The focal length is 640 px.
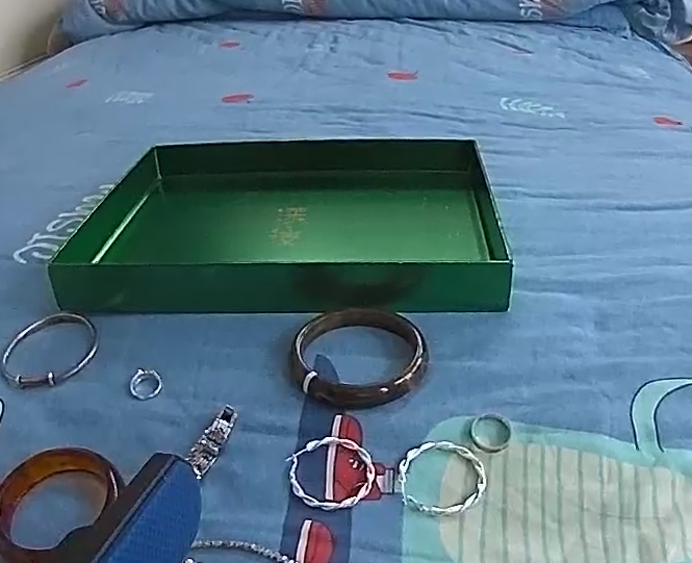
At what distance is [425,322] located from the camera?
38.3 cm

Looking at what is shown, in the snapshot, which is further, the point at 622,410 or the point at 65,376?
the point at 65,376

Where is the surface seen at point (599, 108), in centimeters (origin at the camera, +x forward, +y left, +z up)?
(78.6, -33.3, 23.3)

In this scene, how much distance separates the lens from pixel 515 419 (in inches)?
12.12

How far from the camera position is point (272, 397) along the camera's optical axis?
33.4cm

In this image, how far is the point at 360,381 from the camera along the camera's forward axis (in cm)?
33.9

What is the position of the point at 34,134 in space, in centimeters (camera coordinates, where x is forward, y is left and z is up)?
(78.0, 42.8, 19.1)

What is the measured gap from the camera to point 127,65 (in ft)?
3.615

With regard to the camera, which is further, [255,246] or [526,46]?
[526,46]

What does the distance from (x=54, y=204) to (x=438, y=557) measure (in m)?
0.485

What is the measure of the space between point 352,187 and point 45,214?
287mm

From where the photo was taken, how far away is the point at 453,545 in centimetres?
25.3

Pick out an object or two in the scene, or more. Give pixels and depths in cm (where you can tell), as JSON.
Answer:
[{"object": "amber bangle", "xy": [55, 501]}, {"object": "dark brown bangle", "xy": [360, 360]}, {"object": "small ring", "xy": [144, 383]}, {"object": "watch", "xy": [211, 438], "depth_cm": 30.9}, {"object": "empty green tray", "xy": [282, 287], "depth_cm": 38.7}, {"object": "band ring", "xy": [492, 430]}]

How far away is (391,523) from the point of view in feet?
0.873

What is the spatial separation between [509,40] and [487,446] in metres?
1.094

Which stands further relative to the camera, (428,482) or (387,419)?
(387,419)

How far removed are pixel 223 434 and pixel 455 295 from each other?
16.1 centimetres

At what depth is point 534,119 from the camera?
733 mm
